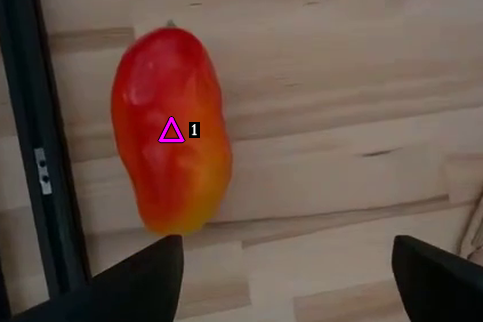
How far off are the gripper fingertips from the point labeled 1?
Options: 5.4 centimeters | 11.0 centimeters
11.0 centimeters

